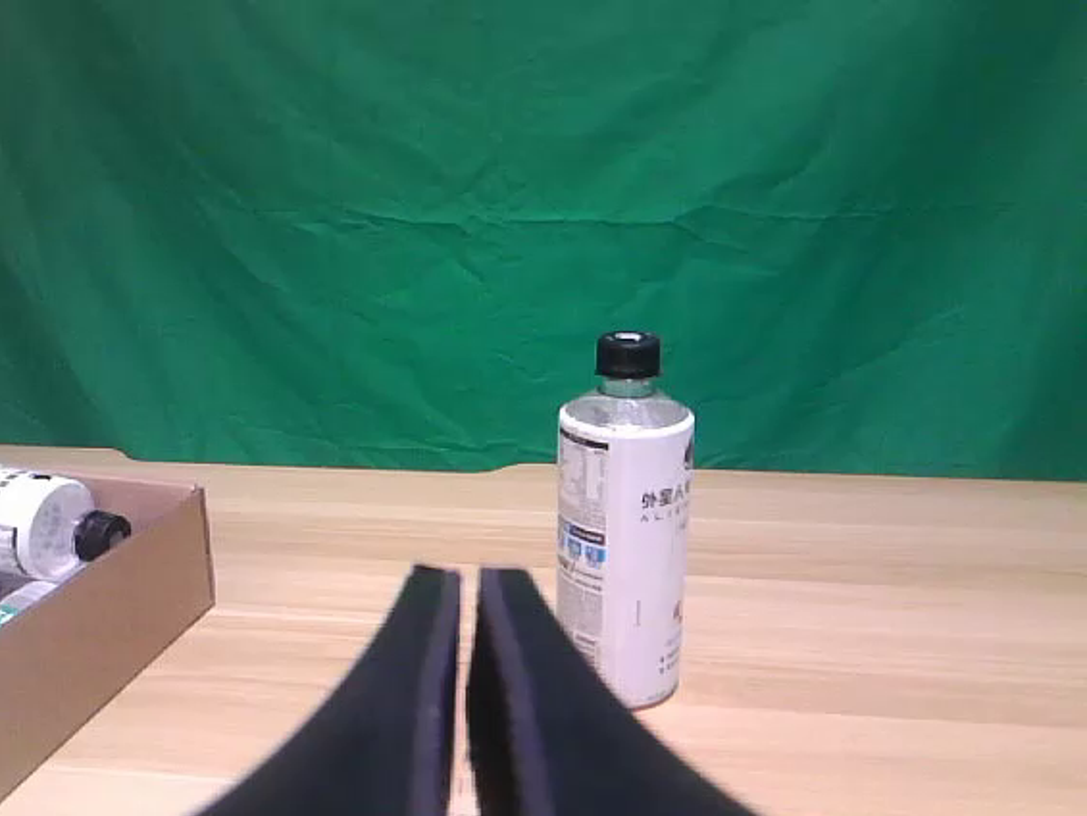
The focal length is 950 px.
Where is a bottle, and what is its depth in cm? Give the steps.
Position in the image: (622, 526)
Edge pixels: (556, 519), (686, 521)
Size in pixels = √((686 - 556)² + (521 - 519)²) = 130 px
Physical size ≈ 6.3 cm
Depth = focal length · physical size / size in pixels = 950 · 6.3 / 130 = 46.0 cm
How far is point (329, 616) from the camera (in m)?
0.577
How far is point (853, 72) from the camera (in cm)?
93.0
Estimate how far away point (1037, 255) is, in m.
0.964
